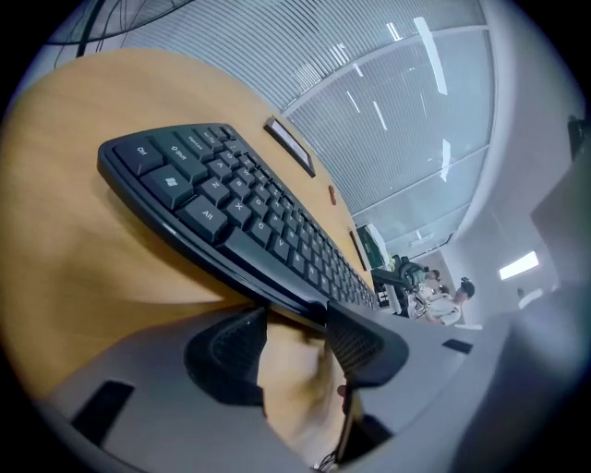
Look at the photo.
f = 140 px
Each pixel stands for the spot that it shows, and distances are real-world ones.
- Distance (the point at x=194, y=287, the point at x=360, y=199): 128.5 cm
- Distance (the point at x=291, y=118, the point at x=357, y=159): 49.6 cm
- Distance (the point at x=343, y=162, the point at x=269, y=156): 77.7 cm
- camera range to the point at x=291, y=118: 59.9 cm
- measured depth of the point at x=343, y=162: 83.5 cm
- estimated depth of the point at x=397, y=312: 96.5 cm
